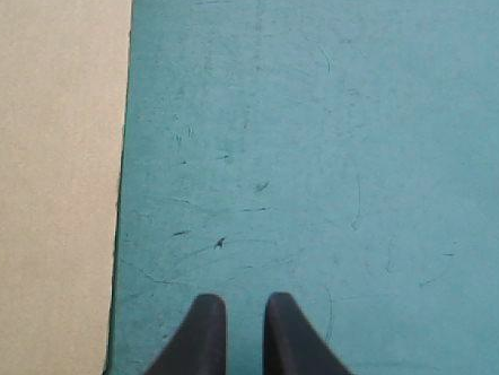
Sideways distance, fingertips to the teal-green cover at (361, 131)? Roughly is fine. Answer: 6cm to the right.
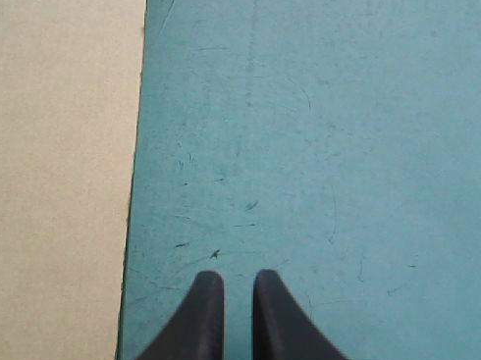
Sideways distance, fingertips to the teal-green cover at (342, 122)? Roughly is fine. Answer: 6cm to the right.
